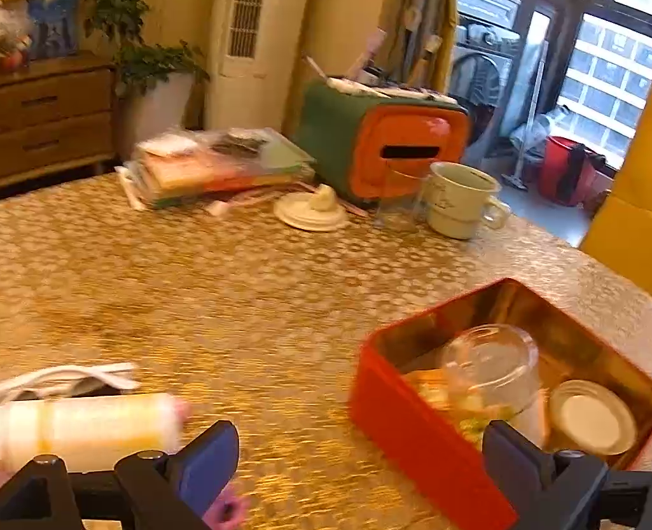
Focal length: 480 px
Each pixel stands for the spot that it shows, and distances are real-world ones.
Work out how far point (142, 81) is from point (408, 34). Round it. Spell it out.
Eighty-eight centimetres
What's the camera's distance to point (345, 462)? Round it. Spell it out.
Twenty-nine centimetres
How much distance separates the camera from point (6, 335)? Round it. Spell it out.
Thirty-three centimetres
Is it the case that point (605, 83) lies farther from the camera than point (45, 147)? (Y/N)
Y
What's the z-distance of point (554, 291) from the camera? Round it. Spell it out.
Fifty-two centimetres
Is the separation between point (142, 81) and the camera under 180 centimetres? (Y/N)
Y
